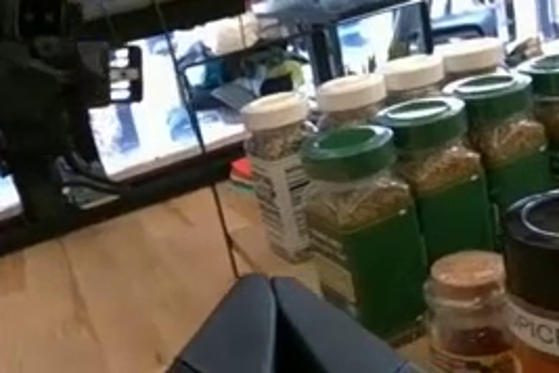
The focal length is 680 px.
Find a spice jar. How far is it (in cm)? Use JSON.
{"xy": [369, 256], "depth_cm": 32.2}
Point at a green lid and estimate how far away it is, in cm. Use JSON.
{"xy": [346, 154], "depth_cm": 31.4}
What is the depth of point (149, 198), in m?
0.796
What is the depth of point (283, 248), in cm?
45.8
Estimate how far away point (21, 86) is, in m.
0.583
